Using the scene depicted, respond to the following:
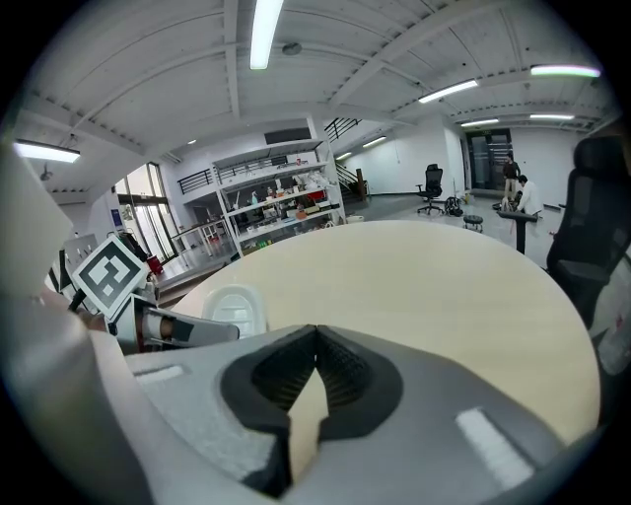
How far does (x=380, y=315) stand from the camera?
0.228 m

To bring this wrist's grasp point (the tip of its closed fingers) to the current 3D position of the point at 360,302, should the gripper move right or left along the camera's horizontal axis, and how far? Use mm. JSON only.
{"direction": "right", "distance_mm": 89}

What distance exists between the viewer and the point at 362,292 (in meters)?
0.293

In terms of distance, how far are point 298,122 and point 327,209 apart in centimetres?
619.3

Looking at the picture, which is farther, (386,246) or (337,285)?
(386,246)

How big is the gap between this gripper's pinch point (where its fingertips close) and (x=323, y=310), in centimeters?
18.3

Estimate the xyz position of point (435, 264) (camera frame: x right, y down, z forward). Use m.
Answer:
(0.274, 0.031, 0.292)

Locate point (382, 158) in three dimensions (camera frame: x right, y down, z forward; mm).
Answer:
(2439, -3546, 4833)

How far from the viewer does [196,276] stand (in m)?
2.244

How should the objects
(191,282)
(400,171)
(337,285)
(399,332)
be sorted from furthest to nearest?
(400,171), (191,282), (337,285), (399,332)

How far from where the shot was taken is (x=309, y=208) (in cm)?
247.8

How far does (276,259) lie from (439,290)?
0.500m

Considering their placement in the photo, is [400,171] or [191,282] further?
[400,171]

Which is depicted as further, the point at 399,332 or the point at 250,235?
the point at 250,235

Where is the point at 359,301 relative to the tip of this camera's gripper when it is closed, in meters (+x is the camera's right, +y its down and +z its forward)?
(0.087, 0.043, 0.167)

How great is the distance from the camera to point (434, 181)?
9.442 ft

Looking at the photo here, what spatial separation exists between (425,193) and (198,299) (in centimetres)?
436.5

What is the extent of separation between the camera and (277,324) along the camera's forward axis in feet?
0.877

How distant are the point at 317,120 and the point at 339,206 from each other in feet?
6.092

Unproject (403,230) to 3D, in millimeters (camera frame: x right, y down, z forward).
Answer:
(322, -80, 508)

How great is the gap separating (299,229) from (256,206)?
3.395 feet

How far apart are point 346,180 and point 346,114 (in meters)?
3.035

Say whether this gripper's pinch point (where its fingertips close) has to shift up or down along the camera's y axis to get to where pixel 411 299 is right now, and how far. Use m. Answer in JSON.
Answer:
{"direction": "down", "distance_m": 0.033}

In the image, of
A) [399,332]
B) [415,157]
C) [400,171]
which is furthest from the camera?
[400,171]

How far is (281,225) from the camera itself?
2346 mm

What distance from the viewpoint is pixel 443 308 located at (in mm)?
190

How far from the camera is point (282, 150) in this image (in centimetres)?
223.7
